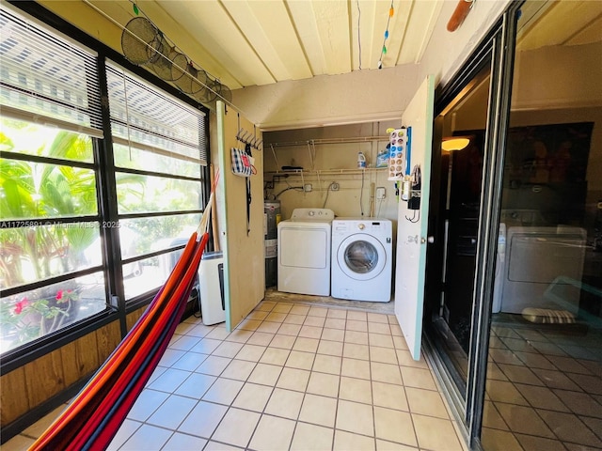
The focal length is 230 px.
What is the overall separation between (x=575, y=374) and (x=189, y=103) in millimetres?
3796

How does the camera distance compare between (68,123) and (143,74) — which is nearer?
(68,123)

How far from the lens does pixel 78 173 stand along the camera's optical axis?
151cm

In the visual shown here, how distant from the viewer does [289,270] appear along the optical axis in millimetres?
2947

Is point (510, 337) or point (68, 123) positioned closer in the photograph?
point (68, 123)

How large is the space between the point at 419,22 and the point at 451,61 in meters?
0.53

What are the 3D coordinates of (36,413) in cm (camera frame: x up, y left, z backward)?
(-106, 149, -126)

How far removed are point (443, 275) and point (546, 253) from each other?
74cm

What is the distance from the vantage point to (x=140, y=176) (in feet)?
6.41

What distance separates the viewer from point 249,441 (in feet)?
3.78

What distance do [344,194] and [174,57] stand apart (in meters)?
2.46

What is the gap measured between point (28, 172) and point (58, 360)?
1129mm

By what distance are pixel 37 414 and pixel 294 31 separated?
9.82 ft

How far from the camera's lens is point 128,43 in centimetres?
147

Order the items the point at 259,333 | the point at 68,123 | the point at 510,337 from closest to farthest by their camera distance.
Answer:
the point at 68,123, the point at 510,337, the point at 259,333

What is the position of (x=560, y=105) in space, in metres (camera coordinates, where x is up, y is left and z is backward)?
(0.83, -1.80, -1.56)

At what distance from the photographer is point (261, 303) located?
109 inches

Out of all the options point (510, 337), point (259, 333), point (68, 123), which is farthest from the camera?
point (259, 333)

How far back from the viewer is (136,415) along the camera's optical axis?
1.29 m

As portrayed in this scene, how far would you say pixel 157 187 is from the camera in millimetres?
2143

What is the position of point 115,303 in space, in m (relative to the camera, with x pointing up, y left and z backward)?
(-0.59, 1.41, -1.71)

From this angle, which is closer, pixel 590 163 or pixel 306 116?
pixel 590 163

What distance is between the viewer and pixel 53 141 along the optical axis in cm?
136
